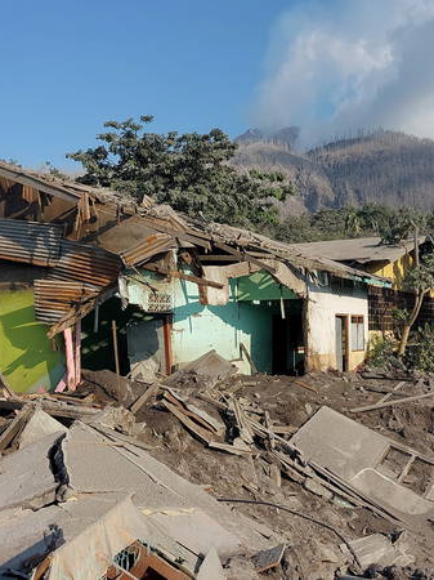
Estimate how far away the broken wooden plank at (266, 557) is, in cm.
579.7
